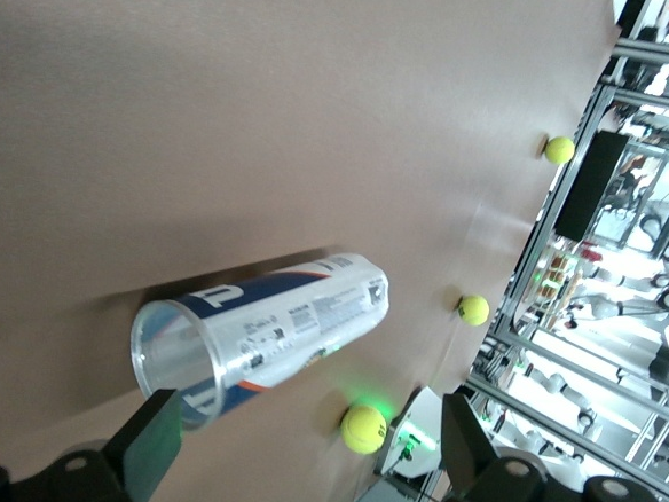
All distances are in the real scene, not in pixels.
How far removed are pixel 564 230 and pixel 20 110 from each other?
221.0cm

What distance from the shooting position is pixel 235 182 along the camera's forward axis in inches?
11.31

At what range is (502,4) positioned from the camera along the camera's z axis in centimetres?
52.1

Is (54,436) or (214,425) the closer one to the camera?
(54,436)

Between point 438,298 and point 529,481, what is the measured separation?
0.746 meters

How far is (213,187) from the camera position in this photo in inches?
10.75

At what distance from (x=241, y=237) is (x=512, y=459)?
0.240 m

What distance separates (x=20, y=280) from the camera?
0.202 m

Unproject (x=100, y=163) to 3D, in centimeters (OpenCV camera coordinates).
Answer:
(-11.1, -4.1, 21.0)

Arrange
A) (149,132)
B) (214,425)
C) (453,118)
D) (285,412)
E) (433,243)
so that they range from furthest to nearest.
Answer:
(433,243) > (453,118) > (285,412) > (214,425) > (149,132)

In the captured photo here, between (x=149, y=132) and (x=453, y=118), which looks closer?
(x=149, y=132)

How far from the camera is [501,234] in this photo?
1077 millimetres

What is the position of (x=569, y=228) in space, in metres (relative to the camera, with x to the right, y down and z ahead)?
(1.082, -0.102, 2.019)

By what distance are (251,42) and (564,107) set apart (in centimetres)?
108.0

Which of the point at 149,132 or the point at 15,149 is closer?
the point at 15,149

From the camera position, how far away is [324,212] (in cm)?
38.9

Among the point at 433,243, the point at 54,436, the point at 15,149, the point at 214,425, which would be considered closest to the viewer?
the point at 15,149

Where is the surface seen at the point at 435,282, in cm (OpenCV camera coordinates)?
(17.6, 5.5, 77.0)

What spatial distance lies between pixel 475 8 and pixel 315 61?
0.880 ft

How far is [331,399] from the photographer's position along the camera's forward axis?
0.587 metres

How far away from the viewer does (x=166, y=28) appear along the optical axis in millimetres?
209

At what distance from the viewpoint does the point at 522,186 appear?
1063 millimetres

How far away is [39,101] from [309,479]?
0.613 m
